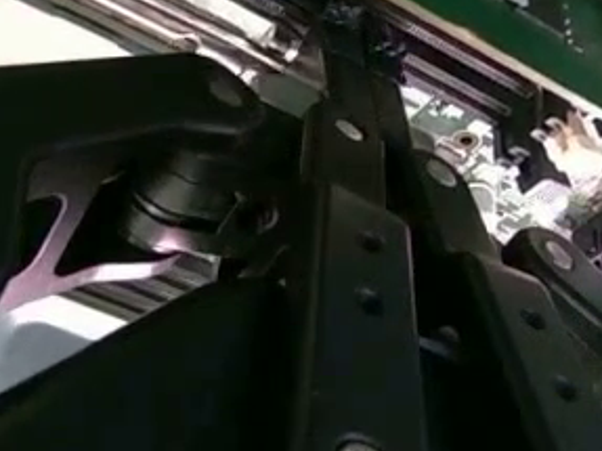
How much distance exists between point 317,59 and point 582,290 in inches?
2.15

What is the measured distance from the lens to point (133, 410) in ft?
0.226

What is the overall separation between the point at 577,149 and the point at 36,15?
100 mm

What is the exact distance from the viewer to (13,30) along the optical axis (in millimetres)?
152

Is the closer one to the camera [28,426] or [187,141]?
[28,426]

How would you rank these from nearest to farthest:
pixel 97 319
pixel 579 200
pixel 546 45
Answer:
pixel 546 45
pixel 579 200
pixel 97 319

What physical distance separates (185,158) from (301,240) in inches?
0.91

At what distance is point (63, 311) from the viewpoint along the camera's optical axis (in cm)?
24.4

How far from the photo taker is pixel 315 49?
0.453 ft

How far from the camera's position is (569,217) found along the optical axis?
189mm

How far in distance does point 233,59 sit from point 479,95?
47 mm

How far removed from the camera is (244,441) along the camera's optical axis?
0.071 metres

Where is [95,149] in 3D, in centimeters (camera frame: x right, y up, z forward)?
(-2.3, 0.8, 9.2)

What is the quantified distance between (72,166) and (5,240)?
19mm

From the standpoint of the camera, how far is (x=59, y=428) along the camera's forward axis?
0.064 metres

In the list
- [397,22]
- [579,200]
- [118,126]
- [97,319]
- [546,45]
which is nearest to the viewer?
[118,126]

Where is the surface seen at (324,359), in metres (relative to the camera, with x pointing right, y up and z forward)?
(0.002, -0.011, 0.073)

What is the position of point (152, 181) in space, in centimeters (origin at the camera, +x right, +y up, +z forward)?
(-1.9, 0.6, 10.6)

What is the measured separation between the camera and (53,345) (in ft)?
0.811

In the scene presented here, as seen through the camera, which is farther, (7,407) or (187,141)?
(187,141)

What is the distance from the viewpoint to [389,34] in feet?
0.460

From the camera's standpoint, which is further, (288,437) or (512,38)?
(512,38)
